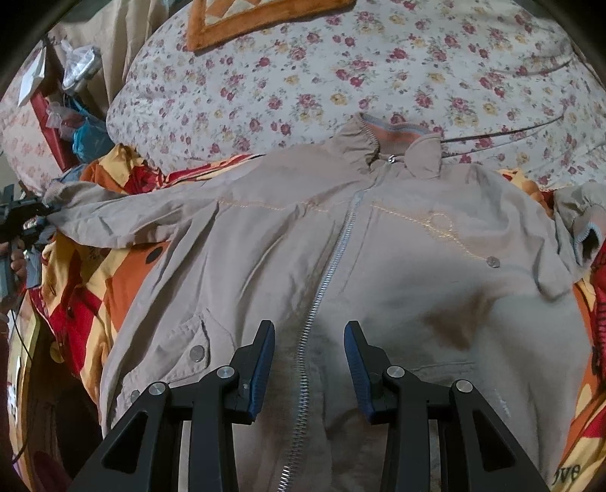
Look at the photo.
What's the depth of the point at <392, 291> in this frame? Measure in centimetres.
15.5 cm.

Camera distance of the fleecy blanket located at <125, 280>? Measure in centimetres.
26.5 cm.

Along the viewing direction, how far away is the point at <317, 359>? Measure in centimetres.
14.0 cm.

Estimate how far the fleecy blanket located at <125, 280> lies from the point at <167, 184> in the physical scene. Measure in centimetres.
30.3 cm.

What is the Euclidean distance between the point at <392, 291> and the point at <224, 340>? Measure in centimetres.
12.6 cm.

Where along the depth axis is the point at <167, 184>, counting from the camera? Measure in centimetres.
46.4 cm.

